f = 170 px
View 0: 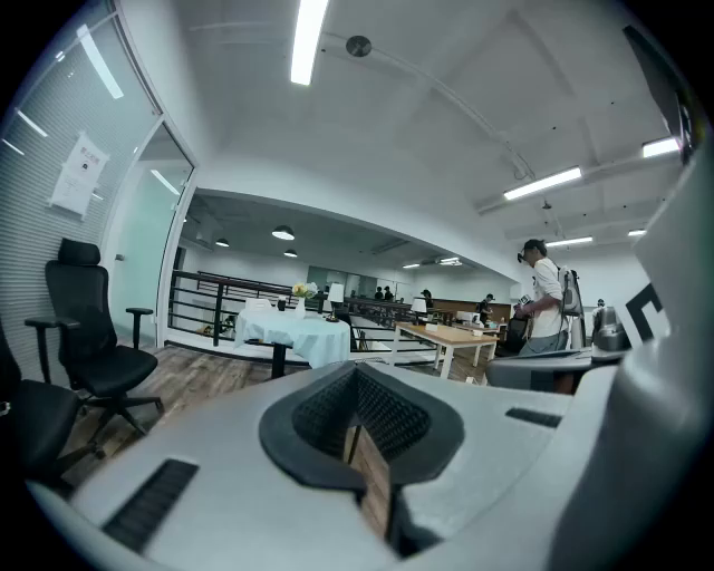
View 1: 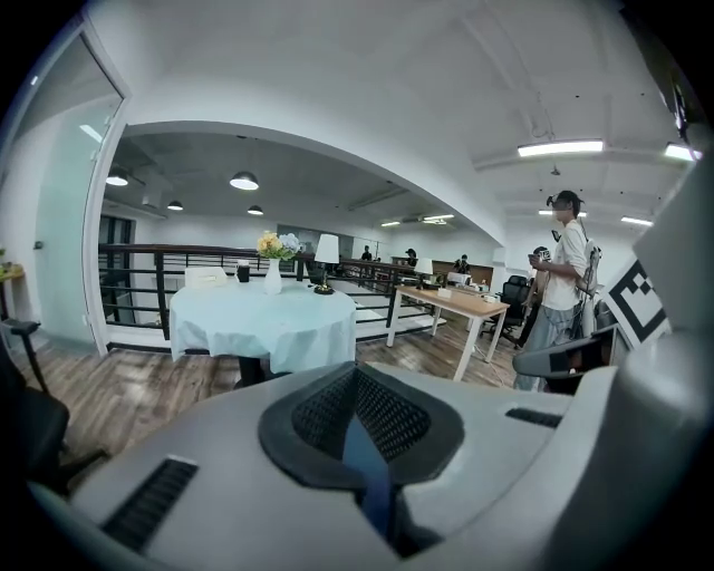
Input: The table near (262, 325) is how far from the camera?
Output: 50 centimetres
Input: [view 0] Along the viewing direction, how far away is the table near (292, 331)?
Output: 104 centimetres
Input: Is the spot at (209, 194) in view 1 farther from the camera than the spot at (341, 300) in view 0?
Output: yes
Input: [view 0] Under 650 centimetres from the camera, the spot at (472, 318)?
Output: yes
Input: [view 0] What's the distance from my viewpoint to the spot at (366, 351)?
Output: 260 centimetres
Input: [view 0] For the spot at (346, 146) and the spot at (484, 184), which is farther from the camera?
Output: the spot at (484, 184)
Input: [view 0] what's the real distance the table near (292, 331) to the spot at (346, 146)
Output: 288 centimetres
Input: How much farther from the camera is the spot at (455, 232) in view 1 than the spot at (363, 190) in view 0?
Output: 293 centimetres
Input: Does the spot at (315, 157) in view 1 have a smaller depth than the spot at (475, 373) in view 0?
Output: no
